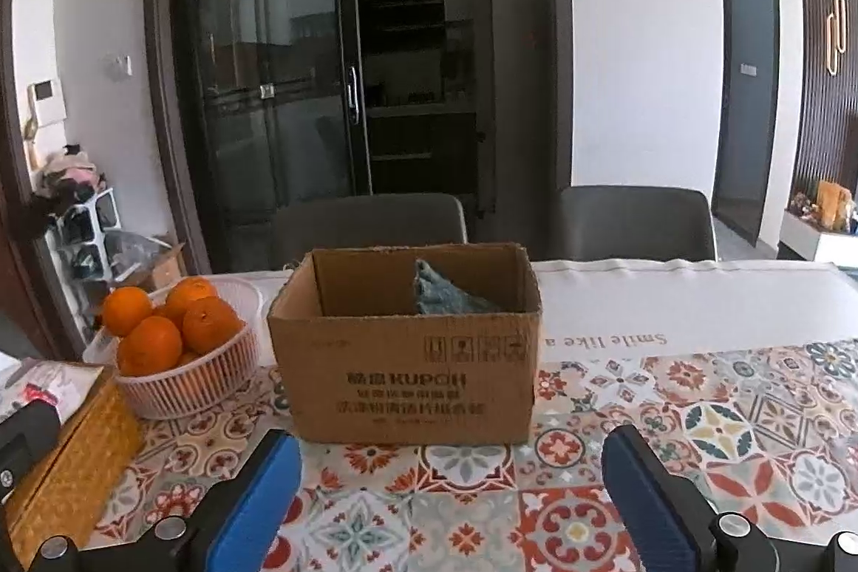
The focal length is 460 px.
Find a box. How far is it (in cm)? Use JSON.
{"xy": [370, 373], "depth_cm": 38.3}
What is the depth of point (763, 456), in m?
0.372
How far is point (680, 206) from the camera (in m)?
0.841
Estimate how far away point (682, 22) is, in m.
1.197
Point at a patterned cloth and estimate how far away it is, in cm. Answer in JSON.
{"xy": [797, 436], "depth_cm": 38.5}
